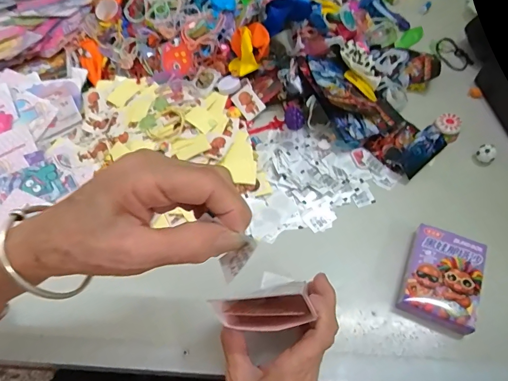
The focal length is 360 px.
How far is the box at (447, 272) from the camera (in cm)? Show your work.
Opposite edges: (456, 234), (432, 321)
Actual span ≈ 9.2 cm
Apparent span = sqrt((456 - 432)^2 + (321 - 234)^2) = 90 px
Depth = focal length * actual span / apparent span = 360 * 9.2 / 90 = 36.8 cm
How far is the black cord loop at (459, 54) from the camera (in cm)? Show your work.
Opposite edges: (437, 41), (466, 68)
Actual span ≈ 5.8 cm
Apparent span = sqrt((466 - 437)^2 + (68 - 41)^2) = 40 px
Depth = focal length * actual span / apparent span = 360 * 5.8 / 40 = 52.2 cm
